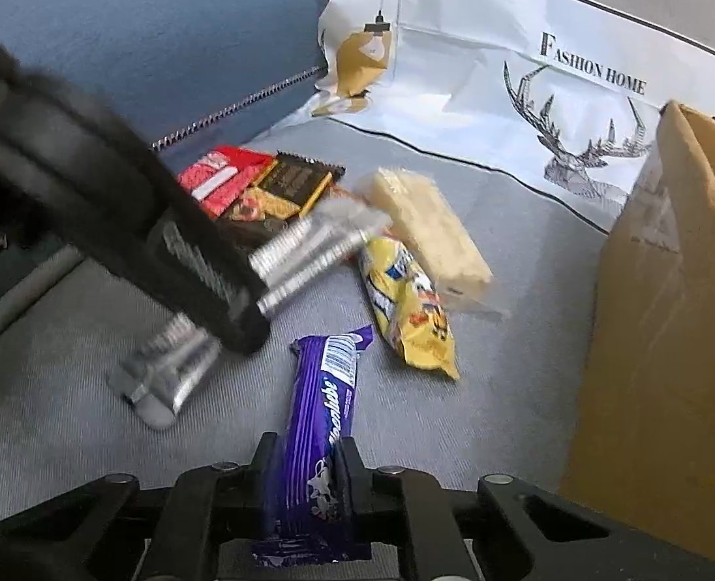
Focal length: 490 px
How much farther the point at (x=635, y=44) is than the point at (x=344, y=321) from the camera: 6.7 inches.
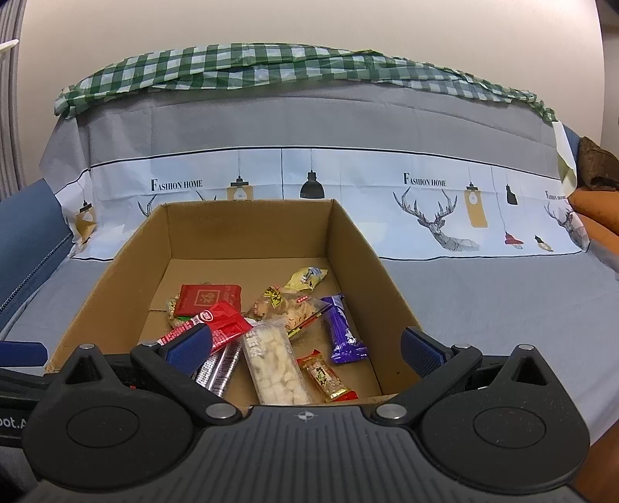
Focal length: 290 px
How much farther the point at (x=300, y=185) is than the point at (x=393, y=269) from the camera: 5.2 inches.
